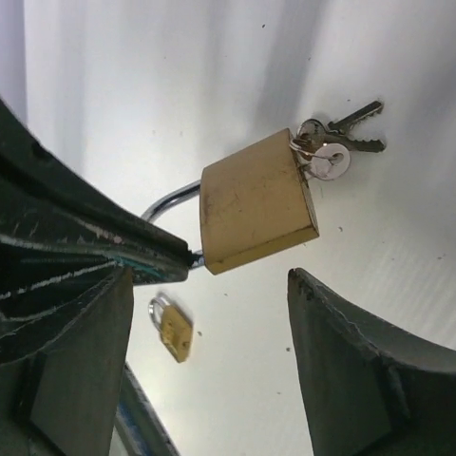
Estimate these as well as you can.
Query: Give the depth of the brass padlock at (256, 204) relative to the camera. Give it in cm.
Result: about 17.8 cm
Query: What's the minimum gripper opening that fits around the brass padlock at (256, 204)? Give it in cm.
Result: about 5.0 cm
